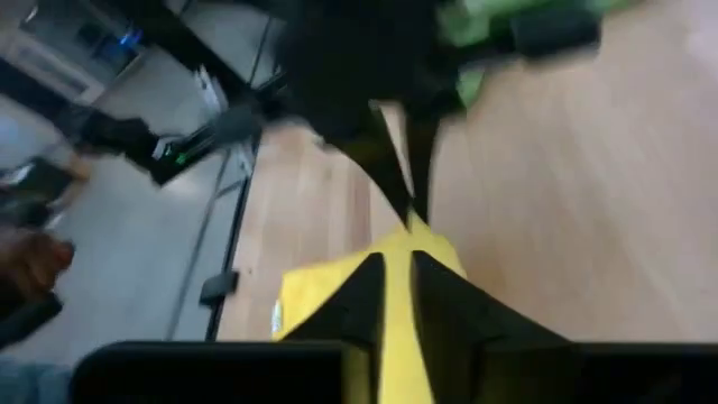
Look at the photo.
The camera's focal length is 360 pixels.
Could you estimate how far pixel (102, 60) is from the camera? From the lens, pixel (102, 60) is about 490.9 centimetres away.
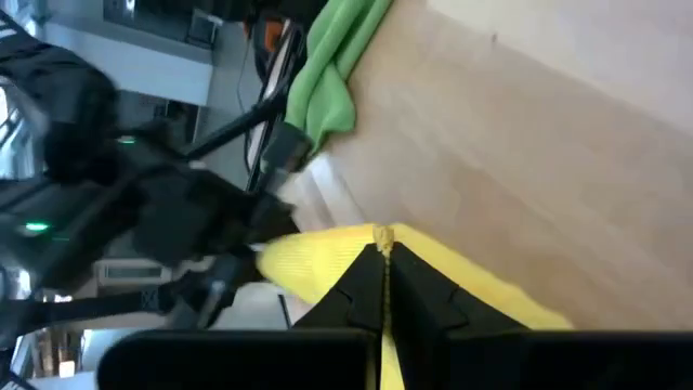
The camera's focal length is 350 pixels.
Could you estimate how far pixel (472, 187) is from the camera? From the lens, pixel (472, 187) is about 24.1 centimetres away.
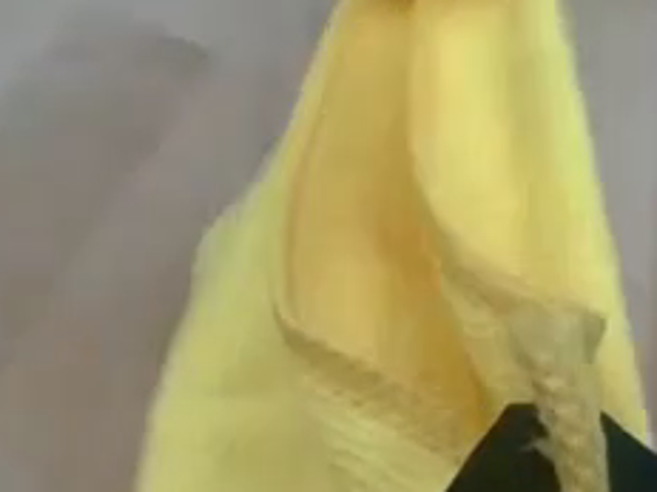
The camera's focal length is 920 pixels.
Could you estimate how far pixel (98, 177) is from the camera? From the lens, pixel (98, 177) is about 29.5 centimetres away.
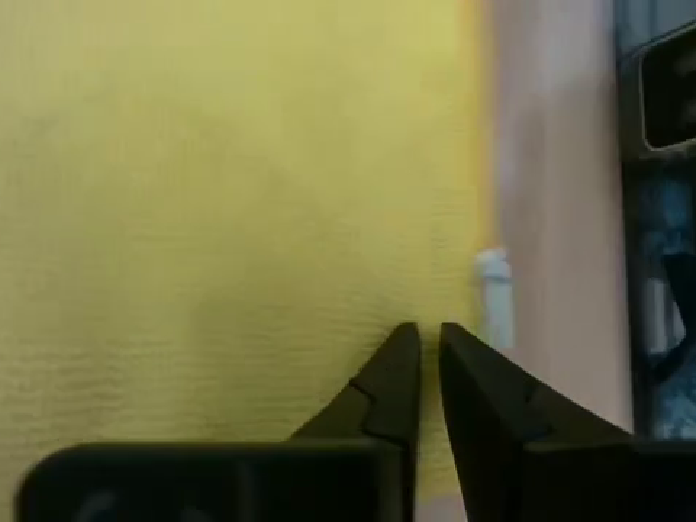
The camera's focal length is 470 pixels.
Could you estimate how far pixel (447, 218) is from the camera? From the lens, pixel (447, 218) is about 12.1 centimetres away.
